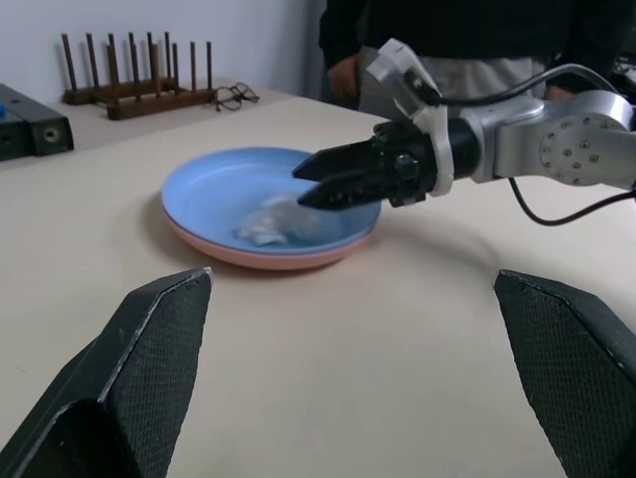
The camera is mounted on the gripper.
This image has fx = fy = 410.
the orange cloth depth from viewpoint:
Orange cloth not found
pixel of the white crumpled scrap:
(269, 221)
